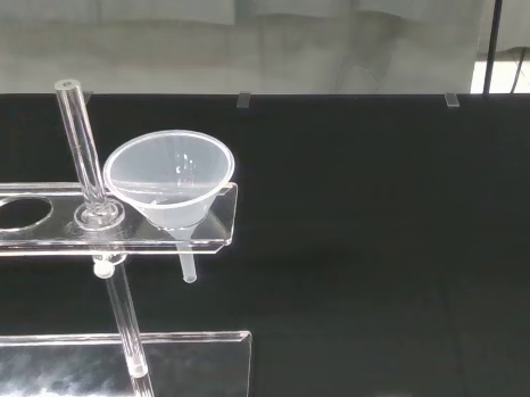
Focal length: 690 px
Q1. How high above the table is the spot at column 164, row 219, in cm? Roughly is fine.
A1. 20 centimetres

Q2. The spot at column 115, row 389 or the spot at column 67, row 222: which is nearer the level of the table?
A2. The spot at column 115, row 389

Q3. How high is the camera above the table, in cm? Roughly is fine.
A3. 50 centimetres

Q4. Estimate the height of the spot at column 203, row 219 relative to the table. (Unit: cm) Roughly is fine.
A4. 19 centimetres

